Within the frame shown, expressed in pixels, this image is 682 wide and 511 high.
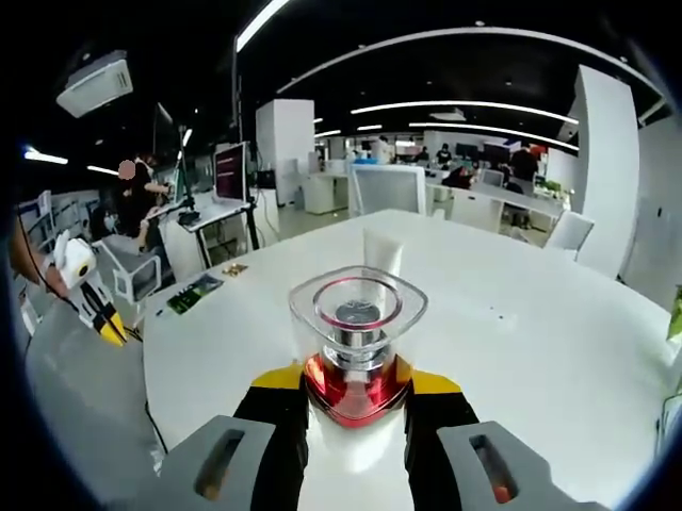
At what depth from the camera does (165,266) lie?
1.37 metres

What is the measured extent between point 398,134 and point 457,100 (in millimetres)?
1956

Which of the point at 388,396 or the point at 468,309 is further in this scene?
the point at 468,309

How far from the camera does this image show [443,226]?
2.940 ft

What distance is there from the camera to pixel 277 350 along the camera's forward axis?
0.33m

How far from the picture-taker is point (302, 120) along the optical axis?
4183mm

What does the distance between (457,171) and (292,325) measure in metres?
2.38

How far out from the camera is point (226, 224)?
2.62 meters

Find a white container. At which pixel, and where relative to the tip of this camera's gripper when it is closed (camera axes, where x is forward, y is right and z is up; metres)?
(382, 253), offset (0.121, 0.019, 0.070)

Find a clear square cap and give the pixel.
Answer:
(357,341)

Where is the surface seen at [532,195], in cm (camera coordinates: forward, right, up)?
(268.3, 286.7, 116.5)

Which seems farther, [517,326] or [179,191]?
[179,191]

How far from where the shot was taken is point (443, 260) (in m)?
0.61

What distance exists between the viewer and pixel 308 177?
3748 millimetres

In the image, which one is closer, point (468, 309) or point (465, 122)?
point (468, 309)

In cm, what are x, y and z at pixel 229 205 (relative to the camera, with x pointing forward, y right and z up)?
(76.1, -48.9, 23.9)

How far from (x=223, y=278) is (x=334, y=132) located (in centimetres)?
577.2

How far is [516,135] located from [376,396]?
6.25m

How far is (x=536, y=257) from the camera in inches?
24.47
